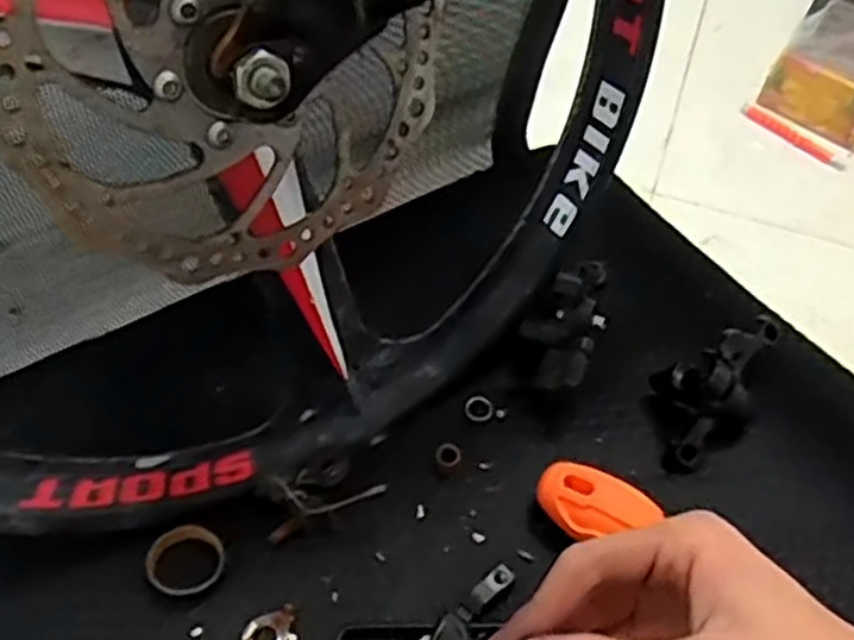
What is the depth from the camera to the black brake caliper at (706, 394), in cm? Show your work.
Edges: (769, 317), (670, 470)
Real size across the line of sight ≈ 9.0 cm
Size in pixels = √((769 − 670)² + (470 − 317)²) = 182 px
Focal length ≈ 860 px
Depth = focal length × real size / size in pixels = 860 × 9.0 / 182 = 42.5 cm
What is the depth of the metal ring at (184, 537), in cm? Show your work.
Edges: (144, 560), (226, 560)
Real size across the line of sight ≈ 3.5 cm
Size in pixels = 226 − 144 = 82 px
Depth = focal length × real size / size in pixels = 860 × 3.5 / 82 = 36.7 cm
